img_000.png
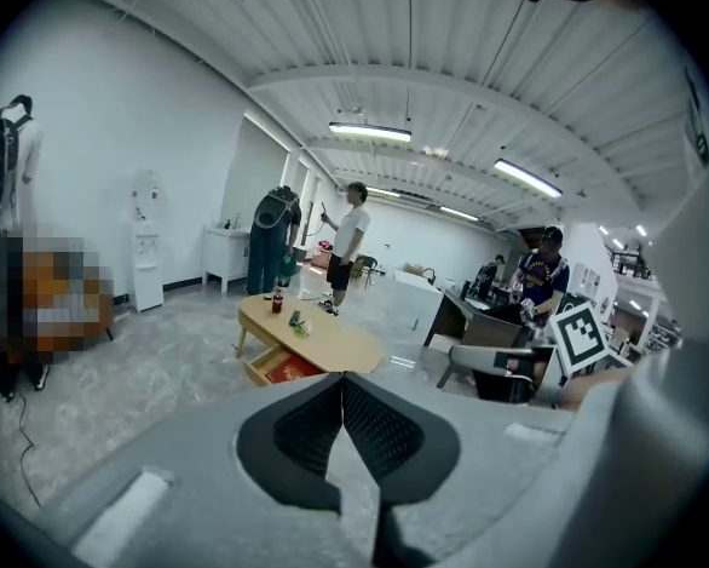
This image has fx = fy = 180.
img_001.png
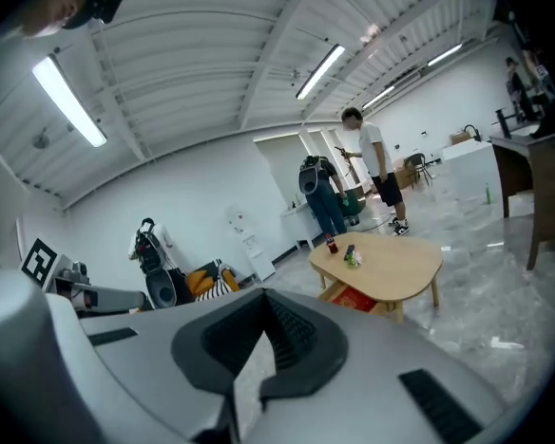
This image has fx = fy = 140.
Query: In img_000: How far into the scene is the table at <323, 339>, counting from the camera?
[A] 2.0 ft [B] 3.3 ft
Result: B
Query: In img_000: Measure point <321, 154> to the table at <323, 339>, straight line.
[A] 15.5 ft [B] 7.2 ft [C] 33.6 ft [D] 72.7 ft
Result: A
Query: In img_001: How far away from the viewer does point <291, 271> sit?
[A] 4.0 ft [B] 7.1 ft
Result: B
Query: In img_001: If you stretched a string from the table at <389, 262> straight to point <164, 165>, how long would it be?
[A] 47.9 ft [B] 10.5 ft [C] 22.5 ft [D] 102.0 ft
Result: B
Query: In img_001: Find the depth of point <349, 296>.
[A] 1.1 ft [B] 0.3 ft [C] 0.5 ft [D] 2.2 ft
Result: D
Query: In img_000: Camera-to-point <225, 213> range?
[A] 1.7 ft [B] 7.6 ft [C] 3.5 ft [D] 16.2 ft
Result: B
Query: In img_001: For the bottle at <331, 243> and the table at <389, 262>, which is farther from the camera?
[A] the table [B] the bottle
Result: B
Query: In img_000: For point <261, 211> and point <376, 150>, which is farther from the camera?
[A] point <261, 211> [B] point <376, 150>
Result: B
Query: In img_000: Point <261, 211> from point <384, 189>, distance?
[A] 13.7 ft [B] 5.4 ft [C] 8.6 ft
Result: A
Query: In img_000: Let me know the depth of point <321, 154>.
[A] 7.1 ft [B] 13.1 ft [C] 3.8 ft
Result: B
